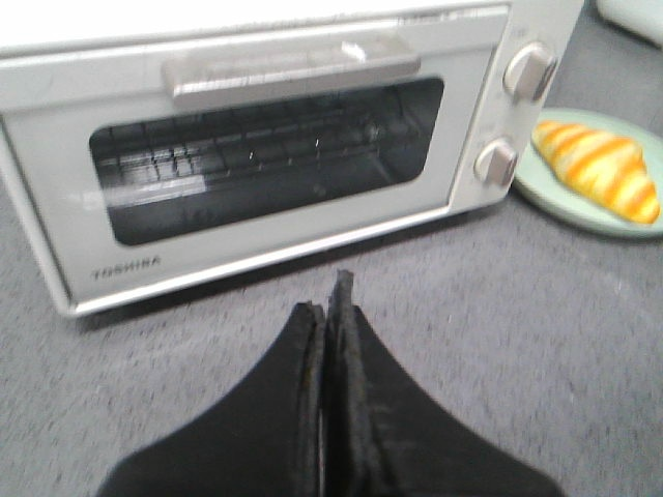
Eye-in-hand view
The distance between the camera and the point at <561, 121> comes out to 57.5 cm.
The z-distance from the camera to the point at <291, 39> is 26.3 cm.
In this image, the depth of the point at <515, 409> is roughly 33.1 cm.
